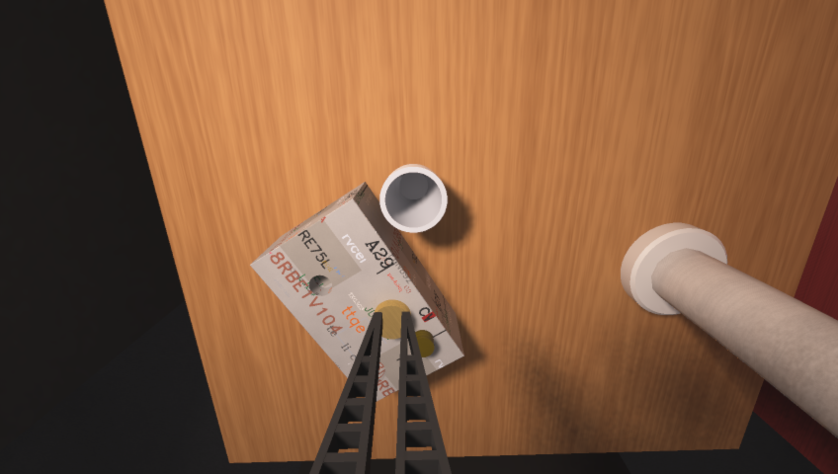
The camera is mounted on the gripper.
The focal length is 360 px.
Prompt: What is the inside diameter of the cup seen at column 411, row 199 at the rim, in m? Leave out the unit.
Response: 0.042

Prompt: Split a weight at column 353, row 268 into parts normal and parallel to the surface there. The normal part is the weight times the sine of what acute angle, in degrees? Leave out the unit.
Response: 90

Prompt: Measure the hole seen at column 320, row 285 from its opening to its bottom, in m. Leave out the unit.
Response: 0.014

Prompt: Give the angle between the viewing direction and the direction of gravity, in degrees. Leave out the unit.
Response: 19

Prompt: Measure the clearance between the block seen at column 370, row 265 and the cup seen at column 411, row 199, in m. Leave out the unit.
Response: 0.010

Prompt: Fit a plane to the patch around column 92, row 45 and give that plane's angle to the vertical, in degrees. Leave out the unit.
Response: 0

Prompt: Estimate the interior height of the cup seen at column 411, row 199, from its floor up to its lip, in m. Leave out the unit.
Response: 0.057

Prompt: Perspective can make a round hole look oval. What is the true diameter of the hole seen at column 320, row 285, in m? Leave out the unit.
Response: 0.018

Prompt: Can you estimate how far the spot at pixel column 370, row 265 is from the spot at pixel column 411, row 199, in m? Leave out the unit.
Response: 0.081

